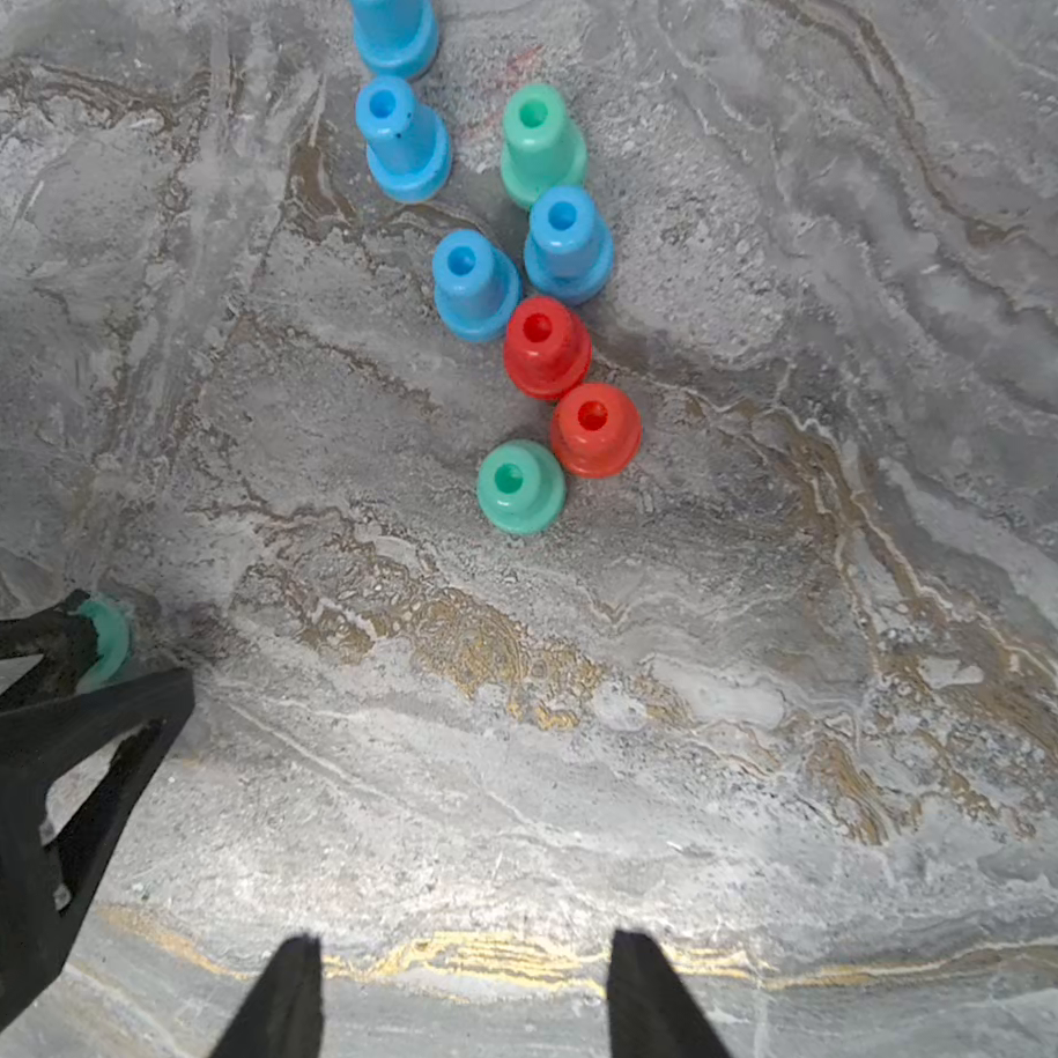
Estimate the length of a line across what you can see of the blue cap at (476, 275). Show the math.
True size ≈ 3.1 cm
Opposite edges: (476, 232), (476, 341)
Apparent size = 341 - 232 = 109 px
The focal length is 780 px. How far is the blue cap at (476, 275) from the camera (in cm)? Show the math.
Distance = focal length · true size / apparent size = 780 · 3.1 / 109 = 22.2 cm
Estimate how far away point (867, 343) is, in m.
0.225
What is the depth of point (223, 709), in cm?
25.9
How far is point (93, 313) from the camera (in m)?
0.272
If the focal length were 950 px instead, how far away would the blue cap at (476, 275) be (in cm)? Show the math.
Distance = focal length · true size / apparent size = 950 · 3.1 / 109 = 27.0 cm
